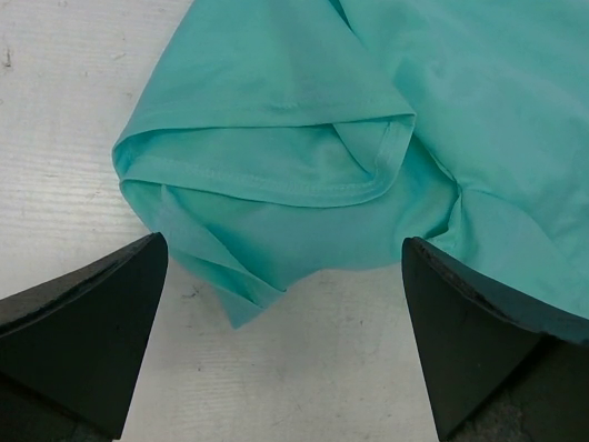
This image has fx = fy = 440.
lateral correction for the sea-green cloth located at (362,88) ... Right
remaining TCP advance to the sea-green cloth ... 14.2 cm
